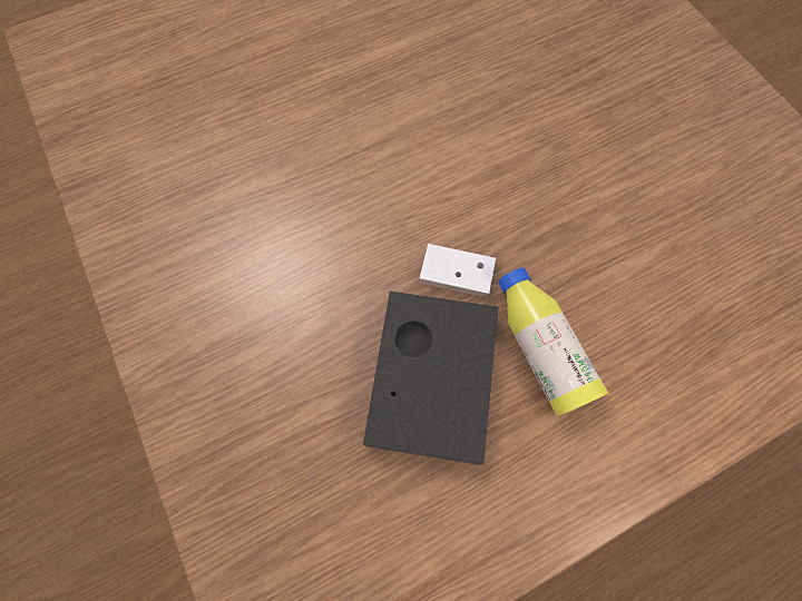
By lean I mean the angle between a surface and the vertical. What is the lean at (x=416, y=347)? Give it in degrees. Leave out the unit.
90
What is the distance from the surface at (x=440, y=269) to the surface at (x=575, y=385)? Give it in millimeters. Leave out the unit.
174
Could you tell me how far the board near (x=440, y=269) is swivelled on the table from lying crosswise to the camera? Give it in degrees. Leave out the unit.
13
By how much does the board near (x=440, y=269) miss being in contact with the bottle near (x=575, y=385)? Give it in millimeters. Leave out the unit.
9
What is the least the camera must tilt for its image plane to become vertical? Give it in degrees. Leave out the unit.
70
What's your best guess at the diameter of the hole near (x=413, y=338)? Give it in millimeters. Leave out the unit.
36
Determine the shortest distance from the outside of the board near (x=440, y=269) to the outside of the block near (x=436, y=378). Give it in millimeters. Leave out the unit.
19
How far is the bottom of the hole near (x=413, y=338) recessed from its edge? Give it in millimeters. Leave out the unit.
14
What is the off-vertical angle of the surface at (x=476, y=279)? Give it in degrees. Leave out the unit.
90
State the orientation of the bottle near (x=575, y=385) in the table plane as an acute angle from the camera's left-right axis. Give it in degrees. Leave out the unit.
67
